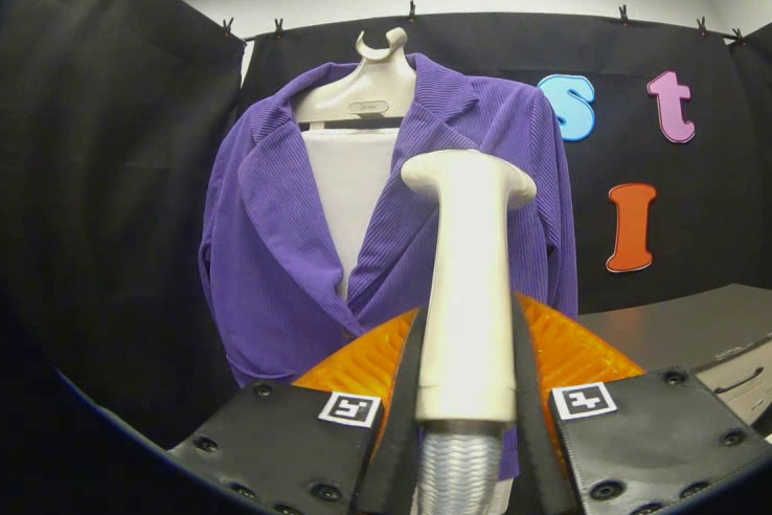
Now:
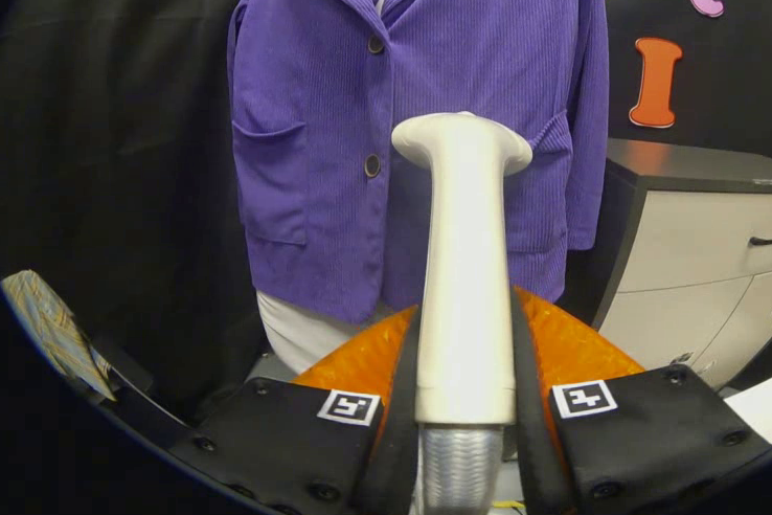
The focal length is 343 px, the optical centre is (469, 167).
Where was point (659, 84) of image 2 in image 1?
[635, 229]
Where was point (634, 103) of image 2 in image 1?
[610, 253]
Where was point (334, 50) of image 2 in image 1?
[309, 327]
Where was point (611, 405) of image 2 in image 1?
on the gripper
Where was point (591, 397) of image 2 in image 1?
on the gripper
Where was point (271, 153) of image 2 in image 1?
hidden
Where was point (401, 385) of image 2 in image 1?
on the gripper
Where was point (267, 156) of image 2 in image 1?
hidden
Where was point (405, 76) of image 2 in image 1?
hidden
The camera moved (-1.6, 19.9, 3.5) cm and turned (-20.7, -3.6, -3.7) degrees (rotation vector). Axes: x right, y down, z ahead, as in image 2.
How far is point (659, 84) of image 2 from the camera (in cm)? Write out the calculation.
In image 1: (635, 229)
Lens distortion: too large to triangulate
Depth ≈ 91.5 cm
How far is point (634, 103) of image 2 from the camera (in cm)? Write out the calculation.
In image 1: (610, 253)
Lens distortion: too large to triangulate
Depth ≈ 93.8 cm
